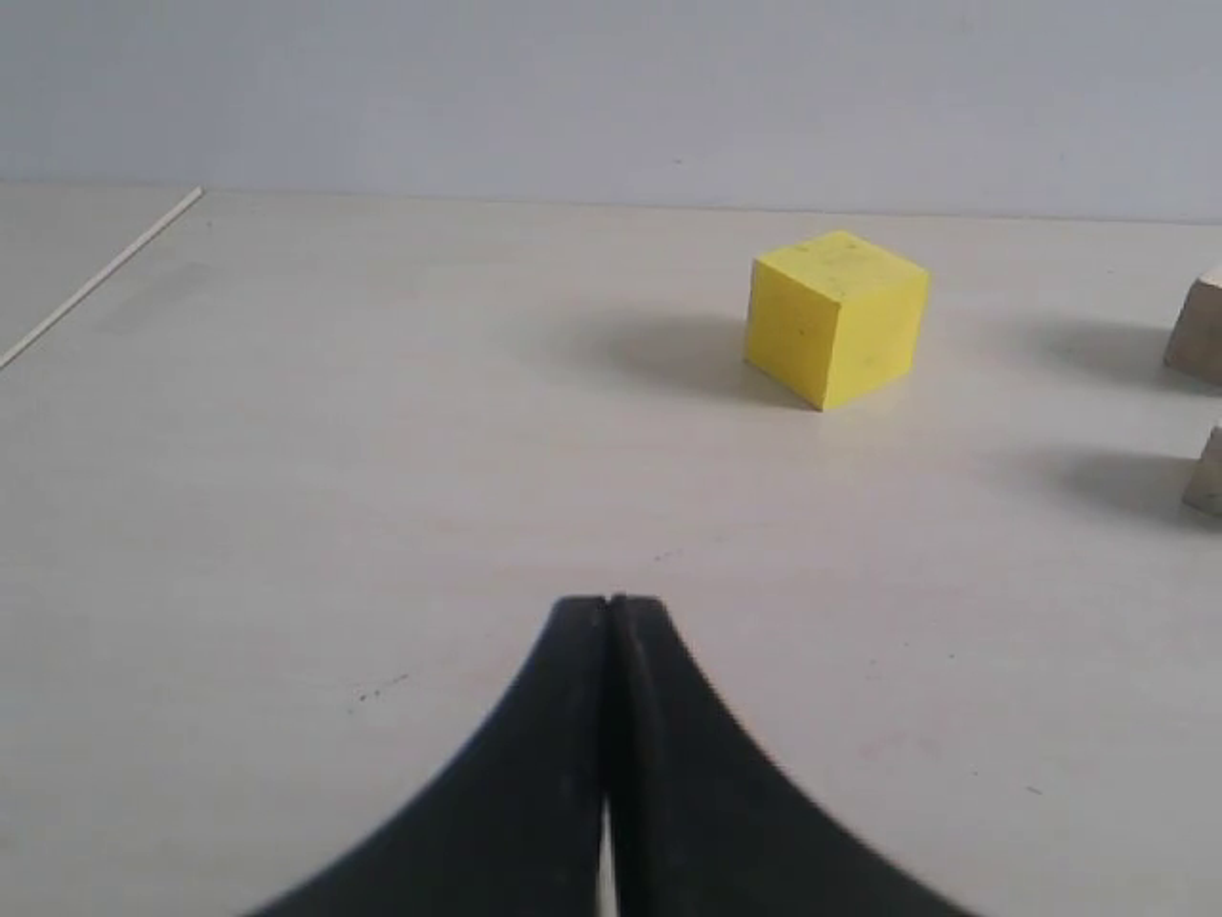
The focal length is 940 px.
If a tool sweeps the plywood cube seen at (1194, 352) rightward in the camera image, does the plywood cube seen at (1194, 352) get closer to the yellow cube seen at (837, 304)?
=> No
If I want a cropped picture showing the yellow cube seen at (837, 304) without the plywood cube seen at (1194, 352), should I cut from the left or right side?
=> Right
